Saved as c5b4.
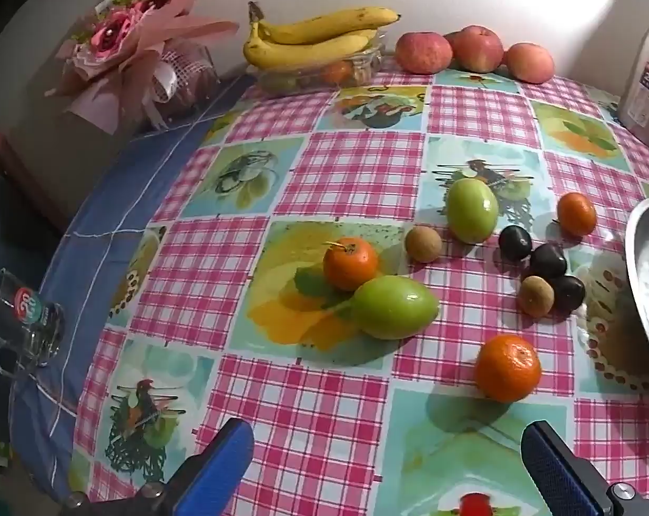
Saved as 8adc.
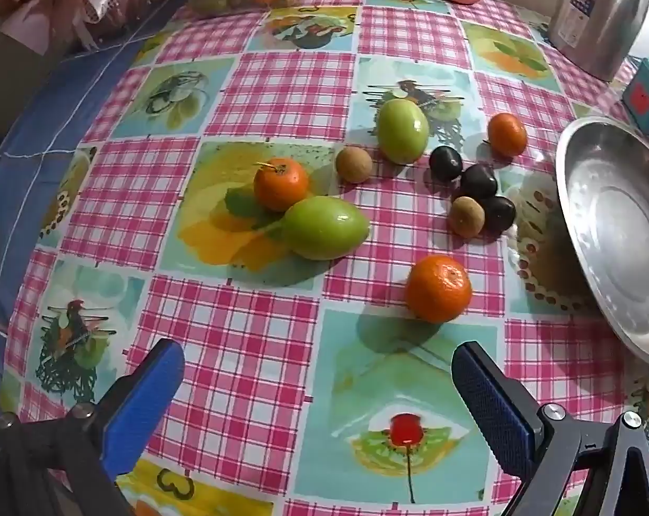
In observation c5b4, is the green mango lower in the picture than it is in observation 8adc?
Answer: Yes
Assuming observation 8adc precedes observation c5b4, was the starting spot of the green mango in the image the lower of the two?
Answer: No
